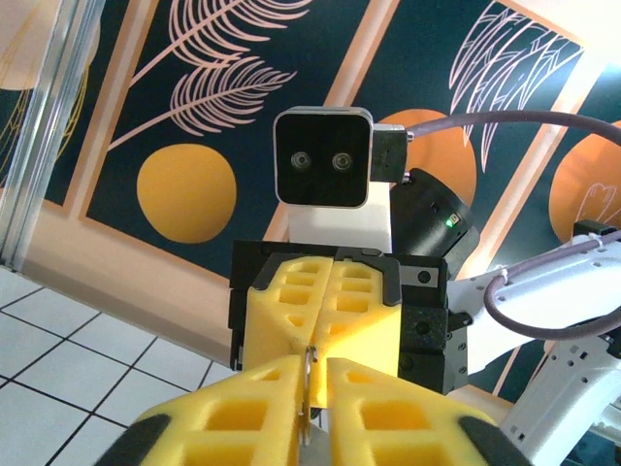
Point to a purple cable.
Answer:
(543,121)

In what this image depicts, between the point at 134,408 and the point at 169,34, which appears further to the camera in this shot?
the point at 169,34

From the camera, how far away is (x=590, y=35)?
24.21 inches

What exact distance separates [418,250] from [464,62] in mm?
516

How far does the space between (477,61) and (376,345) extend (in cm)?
65.5

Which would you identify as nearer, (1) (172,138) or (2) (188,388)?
(2) (188,388)

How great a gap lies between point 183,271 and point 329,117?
60.2 centimetres

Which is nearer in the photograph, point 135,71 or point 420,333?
point 420,333

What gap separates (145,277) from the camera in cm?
70.7

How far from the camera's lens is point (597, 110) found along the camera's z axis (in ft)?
2.10

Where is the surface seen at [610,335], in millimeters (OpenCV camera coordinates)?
(290, 96, 364)

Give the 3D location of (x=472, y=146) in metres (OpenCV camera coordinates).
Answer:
(0.280, -0.152, 0.654)

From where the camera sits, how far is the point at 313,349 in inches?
3.88

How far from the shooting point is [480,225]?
26.91 inches

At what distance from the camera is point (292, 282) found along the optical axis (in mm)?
139

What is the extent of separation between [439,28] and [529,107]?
0.659ft

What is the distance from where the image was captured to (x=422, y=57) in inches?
24.54

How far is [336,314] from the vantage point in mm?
115
